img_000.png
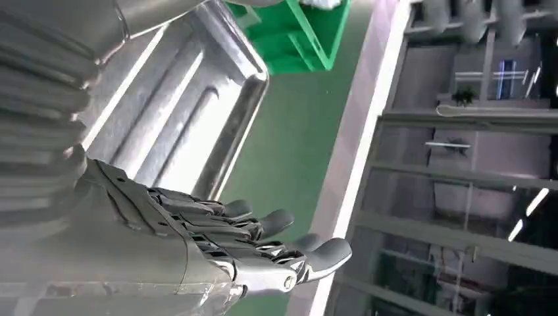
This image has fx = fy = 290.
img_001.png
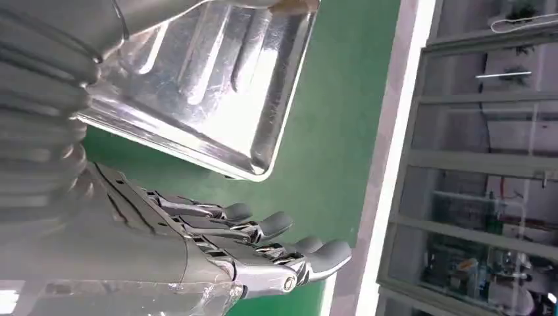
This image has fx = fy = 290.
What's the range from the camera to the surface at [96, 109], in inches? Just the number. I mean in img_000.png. 8.4
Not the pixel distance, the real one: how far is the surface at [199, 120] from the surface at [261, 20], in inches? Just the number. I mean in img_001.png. 4.6
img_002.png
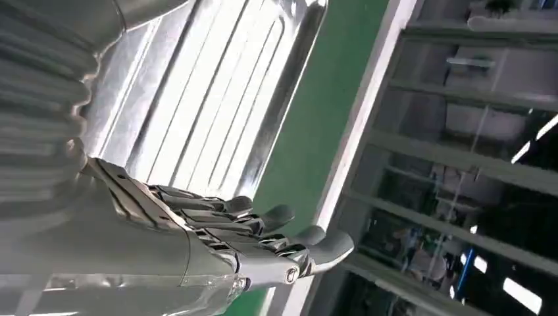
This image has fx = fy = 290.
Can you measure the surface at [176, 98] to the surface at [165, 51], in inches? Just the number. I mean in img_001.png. 1.3
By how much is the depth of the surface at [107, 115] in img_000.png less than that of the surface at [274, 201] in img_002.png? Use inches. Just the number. 13.5
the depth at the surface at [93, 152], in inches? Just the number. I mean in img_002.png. 7.6
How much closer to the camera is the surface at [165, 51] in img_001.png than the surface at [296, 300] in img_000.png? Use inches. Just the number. 80.8
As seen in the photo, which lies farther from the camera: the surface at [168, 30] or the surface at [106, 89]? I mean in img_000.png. surface at [168, 30]
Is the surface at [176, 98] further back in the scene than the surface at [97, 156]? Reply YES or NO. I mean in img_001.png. NO
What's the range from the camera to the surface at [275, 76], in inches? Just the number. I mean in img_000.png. 20.2
